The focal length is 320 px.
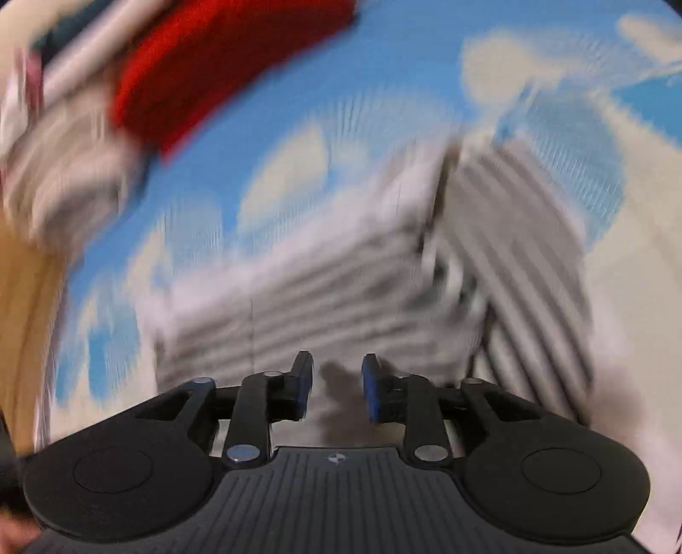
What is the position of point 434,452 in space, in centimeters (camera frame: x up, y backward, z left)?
(-3.4, -5.7, -1.9)

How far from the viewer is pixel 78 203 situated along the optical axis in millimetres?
661

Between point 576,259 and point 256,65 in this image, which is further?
point 256,65

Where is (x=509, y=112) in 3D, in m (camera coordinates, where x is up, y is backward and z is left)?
(0.172, -0.249, -0.168)

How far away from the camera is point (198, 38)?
0.433m

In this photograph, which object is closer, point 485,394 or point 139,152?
point 485,394

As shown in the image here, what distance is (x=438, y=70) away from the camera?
324 mm

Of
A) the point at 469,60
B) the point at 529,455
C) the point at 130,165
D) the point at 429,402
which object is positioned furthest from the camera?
the point at 130,165

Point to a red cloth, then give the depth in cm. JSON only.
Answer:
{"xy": [222, 64], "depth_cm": 51.1}

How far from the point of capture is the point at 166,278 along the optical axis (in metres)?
0.423

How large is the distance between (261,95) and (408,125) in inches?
15.25

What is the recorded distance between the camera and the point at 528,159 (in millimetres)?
218

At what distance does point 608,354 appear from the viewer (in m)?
0.143

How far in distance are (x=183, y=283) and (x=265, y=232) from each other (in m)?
0.131

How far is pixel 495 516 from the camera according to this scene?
3.8 centimetres

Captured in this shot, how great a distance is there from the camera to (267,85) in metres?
0.556

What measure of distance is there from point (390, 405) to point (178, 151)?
77.0 cm

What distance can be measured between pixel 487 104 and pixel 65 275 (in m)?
1.299
